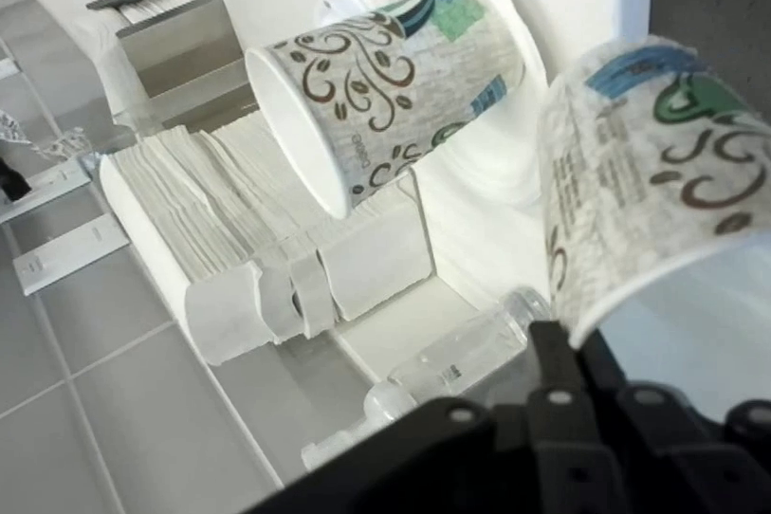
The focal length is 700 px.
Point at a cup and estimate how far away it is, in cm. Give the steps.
Location: (376, 82)
Endpoints: (342, 21), (436, 146)
Apparent size = √((436 − 342)² + (146 − 21)²) = 156 px
Actual size ≈ 6.9 cm
Depth = focal length × actual size ÷ apparent size = 700 × 6.9 ÷ 156 = 31.0 cm
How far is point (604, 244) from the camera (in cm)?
15.8
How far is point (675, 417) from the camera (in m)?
0.12
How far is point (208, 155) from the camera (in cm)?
61.5
